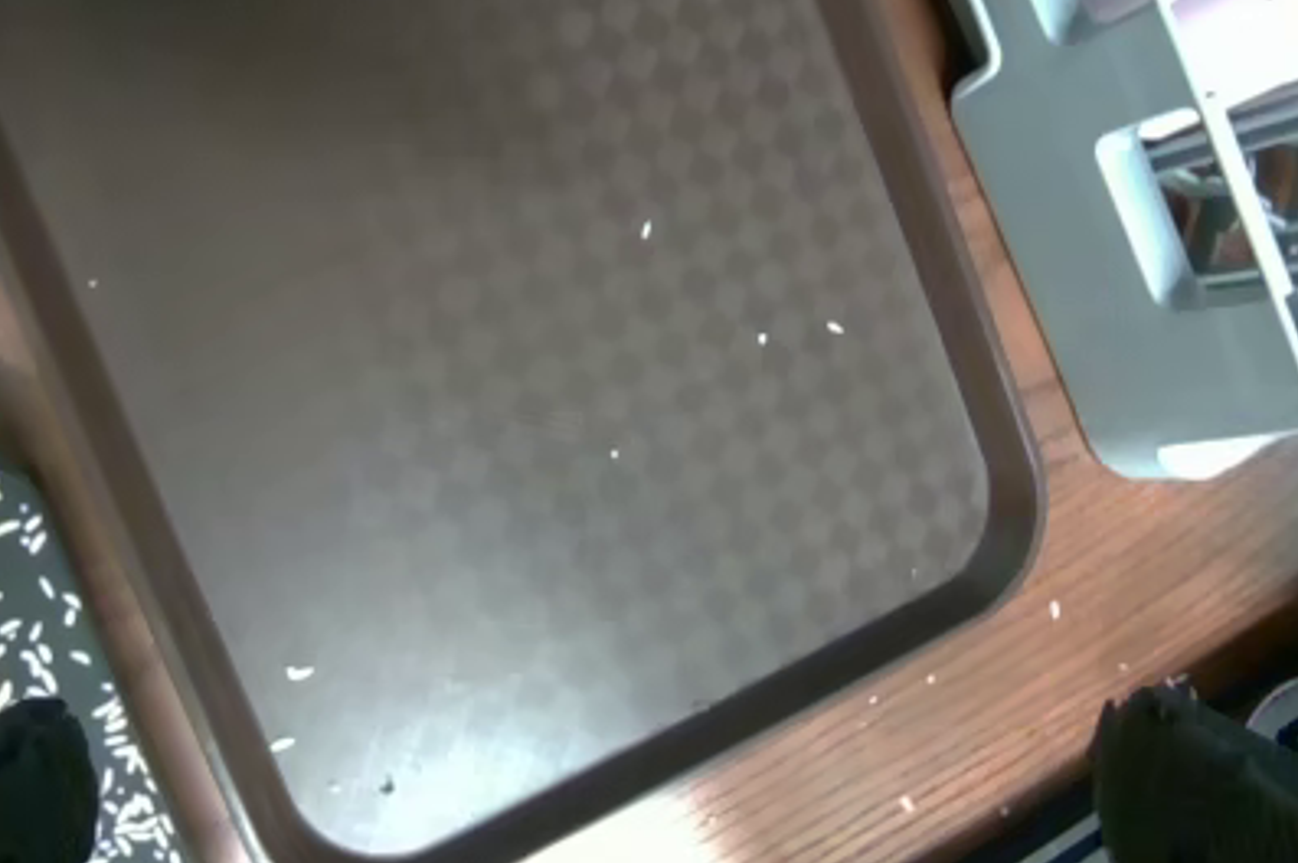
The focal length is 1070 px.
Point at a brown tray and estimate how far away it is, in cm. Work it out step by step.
Pixel: (407, 73)
Edges: (56, 371), (879, 34)
Apparent size = √((879 − 56)² + (371 − 34)²) = 889 px
Physical size ≈ 30.2 cm
Distance from the camera = focal length × physical size ÷ apparent size = 1070 × 30.2 ÷ 889 = 36.3 cm
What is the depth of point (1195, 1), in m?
0.337
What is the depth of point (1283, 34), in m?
0.325
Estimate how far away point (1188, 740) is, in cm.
8.3
